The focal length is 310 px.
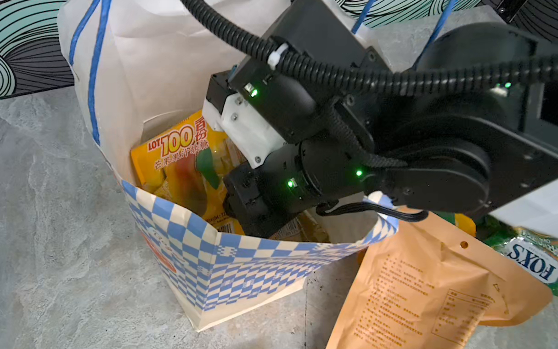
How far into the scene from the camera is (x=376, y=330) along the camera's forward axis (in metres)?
0.356

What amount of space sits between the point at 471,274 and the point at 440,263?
0.097 feet

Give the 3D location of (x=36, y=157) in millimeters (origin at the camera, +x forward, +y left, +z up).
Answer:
(469, 401, 27)

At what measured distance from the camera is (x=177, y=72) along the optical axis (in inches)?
14.73

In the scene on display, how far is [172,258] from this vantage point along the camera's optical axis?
22.6cm

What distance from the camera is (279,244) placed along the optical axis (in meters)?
0.203

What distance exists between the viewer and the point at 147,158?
13.99 inches

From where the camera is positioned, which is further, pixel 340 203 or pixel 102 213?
pixel 102 213

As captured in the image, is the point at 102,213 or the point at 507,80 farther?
the point at 102,213

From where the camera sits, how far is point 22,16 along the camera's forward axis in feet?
1.503

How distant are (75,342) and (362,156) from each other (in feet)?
1.347

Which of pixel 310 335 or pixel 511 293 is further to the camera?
pixel 310 335

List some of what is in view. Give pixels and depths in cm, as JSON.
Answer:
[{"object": "tan-orange pouch", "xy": [419, 317], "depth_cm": 35.1}, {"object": "cream paper bag", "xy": [238, 268], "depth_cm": 23.1}]

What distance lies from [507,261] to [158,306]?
41.2cm

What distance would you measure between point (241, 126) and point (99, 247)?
298mm

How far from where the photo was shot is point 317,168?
22.5 cm

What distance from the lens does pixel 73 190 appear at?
1.477 ft

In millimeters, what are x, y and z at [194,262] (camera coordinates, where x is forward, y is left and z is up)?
(214, 61, -60)
